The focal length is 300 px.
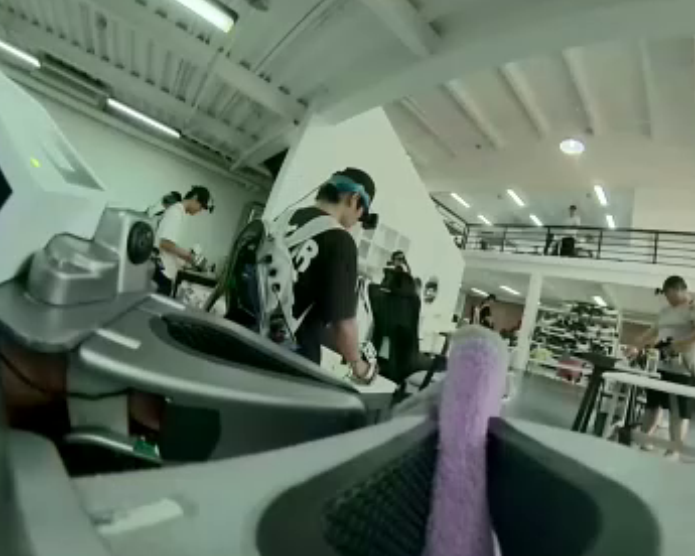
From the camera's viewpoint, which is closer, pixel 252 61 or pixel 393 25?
pixel 393 25

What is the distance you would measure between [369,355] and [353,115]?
2314 millimetres

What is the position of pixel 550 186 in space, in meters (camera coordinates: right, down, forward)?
(4.745, -2.283, 5.985)

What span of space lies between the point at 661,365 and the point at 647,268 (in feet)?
14.218

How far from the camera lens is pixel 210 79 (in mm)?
3385

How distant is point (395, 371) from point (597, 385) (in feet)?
5.545

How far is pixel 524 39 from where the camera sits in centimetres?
119.1

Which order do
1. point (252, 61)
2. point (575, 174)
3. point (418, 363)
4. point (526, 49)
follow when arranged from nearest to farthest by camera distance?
point (526, 49) → point (418, 363) → point (252, 61) → point (575, 174)

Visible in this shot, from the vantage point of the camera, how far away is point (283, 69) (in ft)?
9.101

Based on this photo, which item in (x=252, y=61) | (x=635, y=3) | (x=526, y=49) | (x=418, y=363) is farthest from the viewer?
(x=252, y=61)

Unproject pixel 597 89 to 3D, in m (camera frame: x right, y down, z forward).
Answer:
(4.578, -3.875, 3.974)

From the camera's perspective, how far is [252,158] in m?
4.997

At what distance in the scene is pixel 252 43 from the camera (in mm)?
2506

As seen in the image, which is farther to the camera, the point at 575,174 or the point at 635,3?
the point at 575,174

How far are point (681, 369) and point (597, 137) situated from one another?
632.9cm

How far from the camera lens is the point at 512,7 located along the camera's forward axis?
3.936 feet

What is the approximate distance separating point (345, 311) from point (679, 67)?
6.300m

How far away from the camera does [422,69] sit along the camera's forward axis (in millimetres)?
1807

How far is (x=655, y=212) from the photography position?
4.116 m

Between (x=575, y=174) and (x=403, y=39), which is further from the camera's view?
(x=575, y=174)

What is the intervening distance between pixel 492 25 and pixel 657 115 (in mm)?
5721

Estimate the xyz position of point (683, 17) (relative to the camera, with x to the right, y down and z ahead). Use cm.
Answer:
(131.8, -120.7, 50.5)

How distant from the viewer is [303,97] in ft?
10.390
